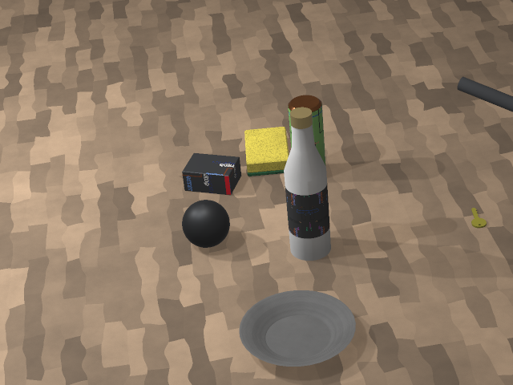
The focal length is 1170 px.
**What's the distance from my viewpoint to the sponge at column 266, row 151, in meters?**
1.91

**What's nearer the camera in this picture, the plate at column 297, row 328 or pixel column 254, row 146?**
plate at column 297, row 328

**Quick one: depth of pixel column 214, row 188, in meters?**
1.86

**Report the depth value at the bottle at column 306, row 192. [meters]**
1.64

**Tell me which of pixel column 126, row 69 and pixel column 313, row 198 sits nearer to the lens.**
pixel column 313, row 198

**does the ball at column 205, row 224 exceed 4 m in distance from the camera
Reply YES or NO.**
NO

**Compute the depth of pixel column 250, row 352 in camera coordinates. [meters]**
1.52

